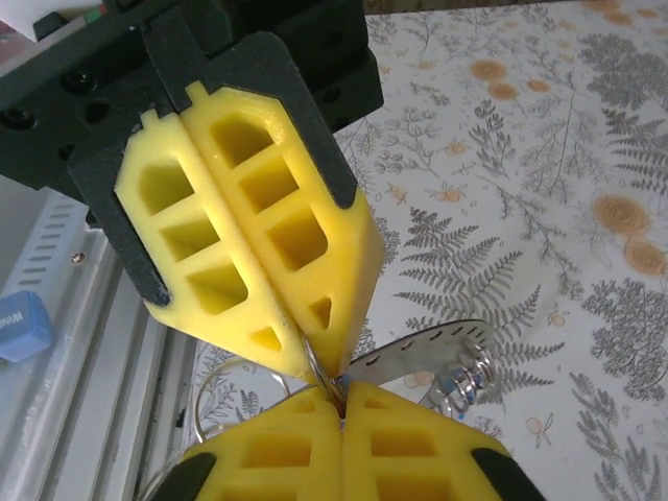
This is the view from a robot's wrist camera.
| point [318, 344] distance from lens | 0.084 metres |
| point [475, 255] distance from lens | 0.301 metres |
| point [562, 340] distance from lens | 0.259 metres |
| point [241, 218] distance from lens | 0.083 metres |
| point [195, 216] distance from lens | 0.084 metres |
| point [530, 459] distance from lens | 0.221 metres |
